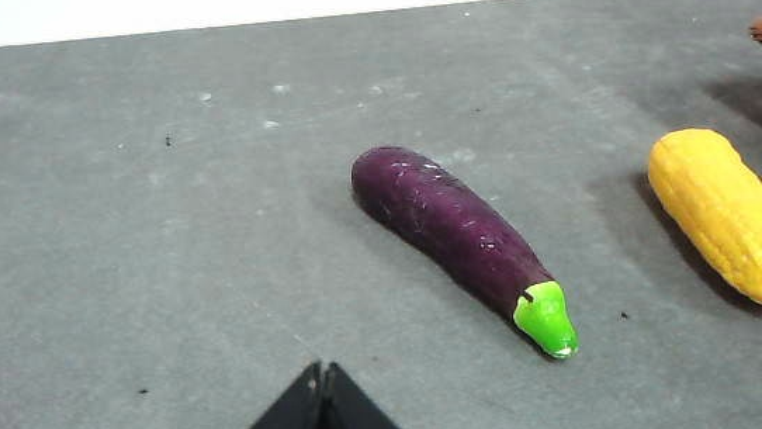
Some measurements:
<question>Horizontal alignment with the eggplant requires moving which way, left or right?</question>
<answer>From what I can see, right.</answer>
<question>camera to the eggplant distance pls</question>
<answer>Depth: 30.7 centimeters.</answer>
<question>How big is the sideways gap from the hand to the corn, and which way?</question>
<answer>Approximately 18.7 centimeters right.</answer>
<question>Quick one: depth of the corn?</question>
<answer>30.8 centimeters, roughly.</answer>
